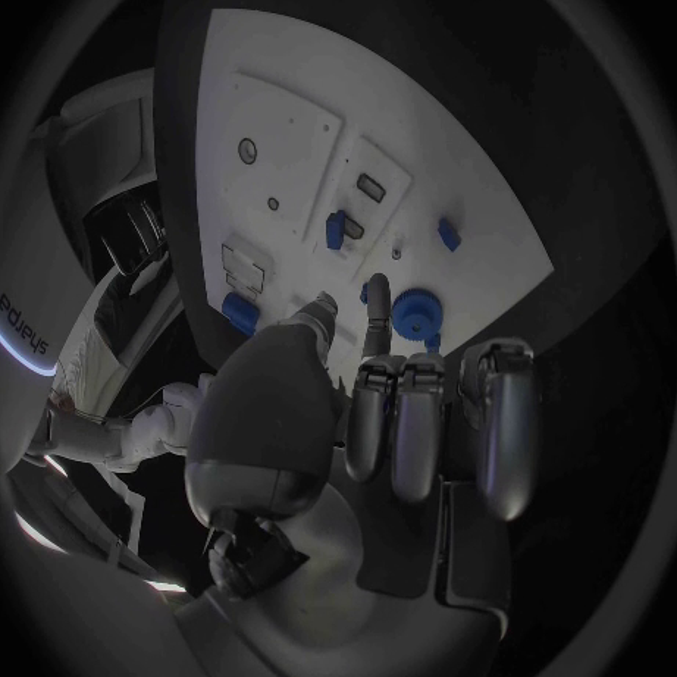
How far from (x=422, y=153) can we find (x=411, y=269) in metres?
0.09

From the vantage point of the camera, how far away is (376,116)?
0.12m

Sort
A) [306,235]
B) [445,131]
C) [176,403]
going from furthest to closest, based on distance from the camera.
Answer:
[176,403], [306,235], [445,131]

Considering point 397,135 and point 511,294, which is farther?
point 511,294

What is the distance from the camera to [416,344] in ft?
0.84

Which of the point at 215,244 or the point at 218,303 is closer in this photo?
the point at 215,244

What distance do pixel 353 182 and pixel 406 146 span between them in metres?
0.05

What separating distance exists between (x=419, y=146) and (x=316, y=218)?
0.11 m

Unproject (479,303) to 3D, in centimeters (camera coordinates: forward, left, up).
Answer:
(18.3, -15.4, 3.1)

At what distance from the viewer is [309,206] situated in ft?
0.56

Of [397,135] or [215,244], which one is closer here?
[397,135]

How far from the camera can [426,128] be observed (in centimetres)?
10.9

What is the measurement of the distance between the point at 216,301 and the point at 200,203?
0.535 ft

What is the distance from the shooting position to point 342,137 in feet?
0.43

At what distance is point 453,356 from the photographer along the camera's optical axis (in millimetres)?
246

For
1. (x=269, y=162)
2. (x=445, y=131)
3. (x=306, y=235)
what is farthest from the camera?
(x=306, y=235)

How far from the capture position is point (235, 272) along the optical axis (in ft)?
0.80

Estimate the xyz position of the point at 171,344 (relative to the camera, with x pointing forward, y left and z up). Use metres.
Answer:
(1.033, 1.102, -0.033)

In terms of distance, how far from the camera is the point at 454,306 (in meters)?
0.20

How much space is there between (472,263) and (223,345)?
52.1 centimetres

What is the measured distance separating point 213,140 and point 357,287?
216 millimetres

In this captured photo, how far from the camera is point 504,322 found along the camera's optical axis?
183 millimetres

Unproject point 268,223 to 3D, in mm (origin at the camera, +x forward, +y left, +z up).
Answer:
(201, 79, 103)
